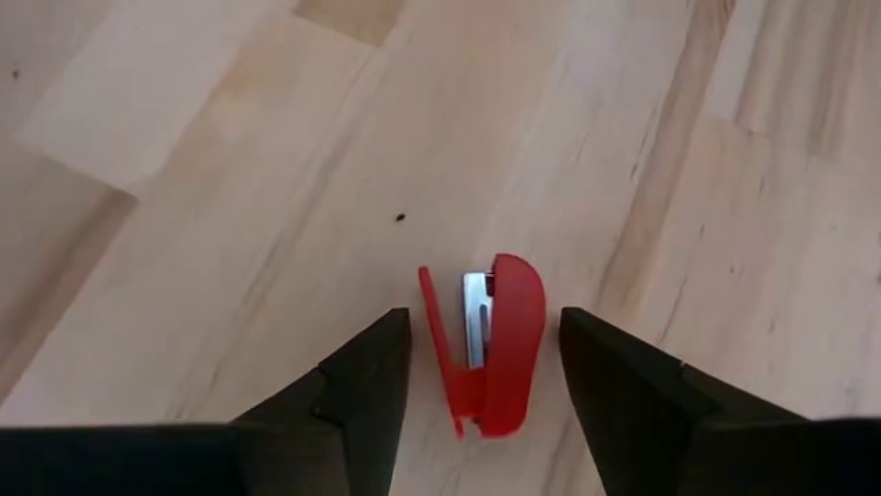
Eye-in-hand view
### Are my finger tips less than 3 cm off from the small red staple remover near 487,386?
Yes.

